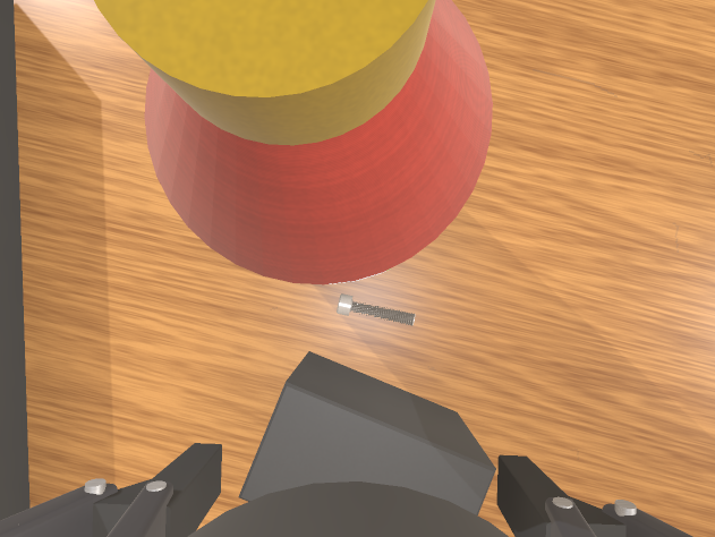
> Depth estimate for the bottle at (307, 97), please.
Approximately 3.7 centimetres.
> Depth estimate for the box at (365, 439), please.
Approximately 12.5 centimetres.
> Depth estimate for the bolt at (386, 313), please.
Approximately 17.5 centimetres.
> Depth estimate for the point at (49, 205), please.
Approximately 18.3 centimetres.
> Depth estimate for the point at (75, 482), please.
Approximately 18.0 centimetres.
> Depth estimate for the point at (535, 74), please.
Approximately 18.1 centimetres.
> What depth would a depth sensor at the camera report for the point at (81, 401)?
Approximately 18.1 centimetres.
> Need depth of the point at (661, 267) from the camera.
Approximately 17.9 centimetres.
